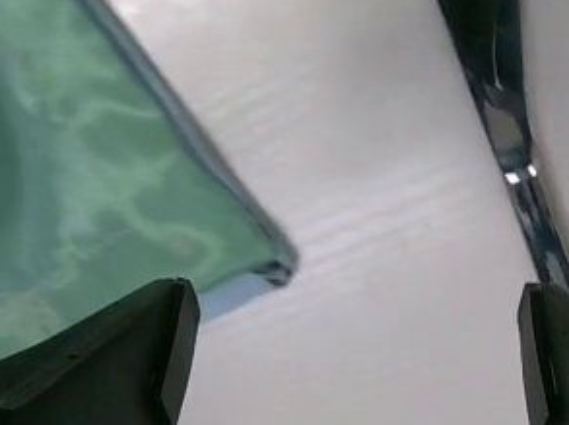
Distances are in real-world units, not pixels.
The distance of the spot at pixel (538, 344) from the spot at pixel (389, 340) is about 11.5 cm.
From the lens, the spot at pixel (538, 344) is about 14.0 cm away.
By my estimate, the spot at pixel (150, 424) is 13.6 cm from the camera.
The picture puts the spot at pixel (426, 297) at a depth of 24.2 cm.
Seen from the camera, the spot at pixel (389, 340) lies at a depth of 25.2 cm.
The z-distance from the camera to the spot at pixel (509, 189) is 21.6 cm.
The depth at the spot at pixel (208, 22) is 20.9 cm.
